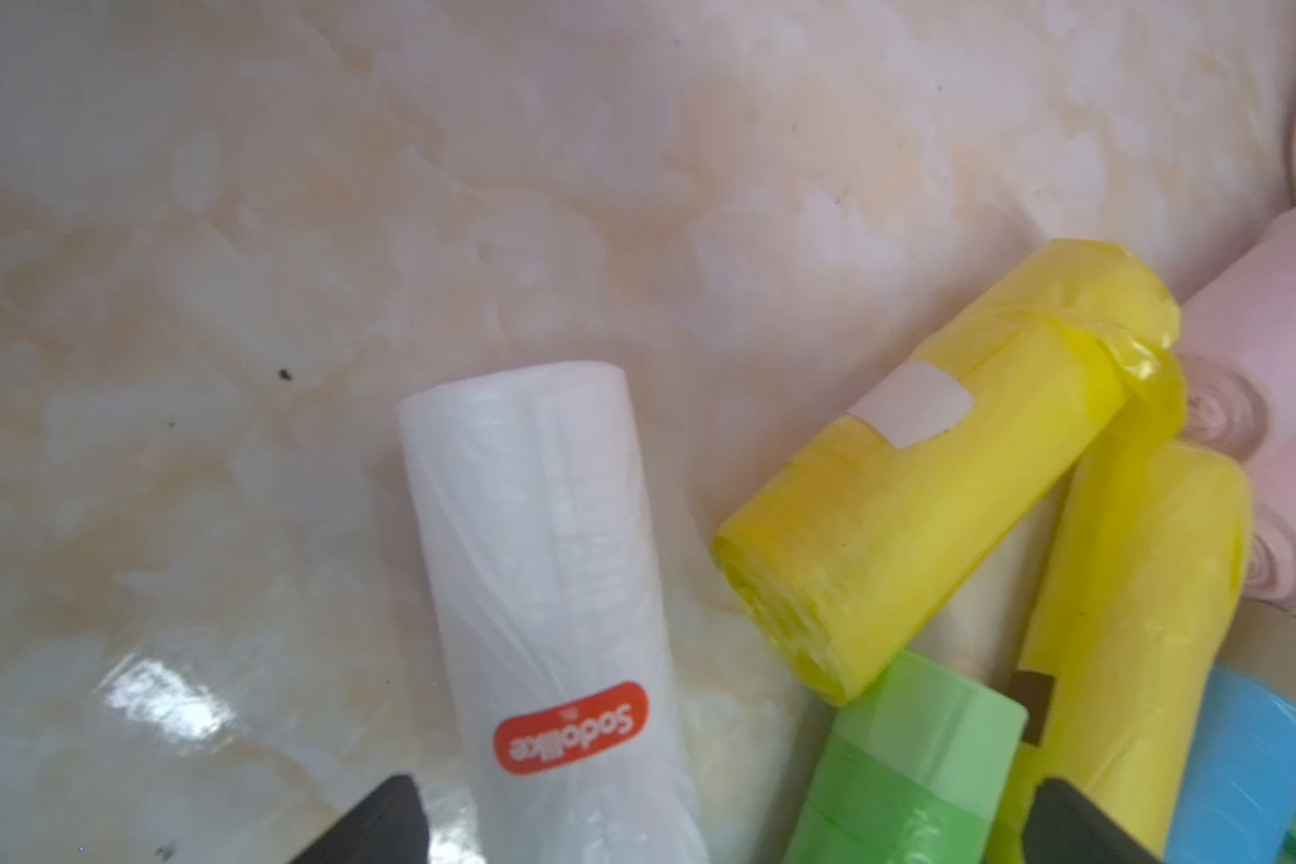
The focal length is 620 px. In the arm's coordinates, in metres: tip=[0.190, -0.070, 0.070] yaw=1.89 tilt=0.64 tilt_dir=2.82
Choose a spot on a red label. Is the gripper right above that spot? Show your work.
Red label: pixel (572, 729)
Spot straight below the gripper: (670, 746)
Gap right in the image ≈ -0.018 m
Gap up in the image ≈ 0.006 m
Image right, in the arm's axes = (cos(yaw), sin(yaw)) = (cos(1.89), sin(1.89)) = (-0.314, 0.949)
Image up, in the arm's axes = (-sin(yaw), cos(yaw)) = (-0.949, -0.314)
Move = gap right × image right + gap up × image up = -0.018 × (-0.314, 0.949) + 0.006 × (-0.949, -0.314) = (0.000, -0.019) m
New position = tip + move = (0.190, -0.070) + (0.000, -0.019) = (0.190, -0.089) m
Length of the move = √(0.000² + (-0.019)²) = 0.019 m
Lined up (within 0.02 m)? 0.019 < 0.02, so yes
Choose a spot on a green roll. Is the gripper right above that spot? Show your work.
Green roll: pixel (892, 830)
Spot straight below the gripper: (670, 746)
Gap right in the image ≈ 0.054 m
Gap up in the image ≈ -0.026 m
Image right, in the arm's axes = (cos(yaw), sin(yaw)) = (cos(1.89), sin(1.89)) = (-0.314, 0.949)
Image up, in the arm's axes = (-sin(yaw), cos(yaw)) = (-0.949, -0.314)
Move = gap right × image right + gap up × image up = 0.054 × (-0.314, 0.949) + (-0.026) × (-0.949, -0.314) = (0.008, 0.059) m
New position = tip + move = (0.190, -0.070) + (0.008, 0.059) = (0.198, -0.011) m
Length of the move = √(0.008² + 0.059²) = 0.060 m
Lined up (within 0.02 m)? 0.060 ≥ 0.02, so no
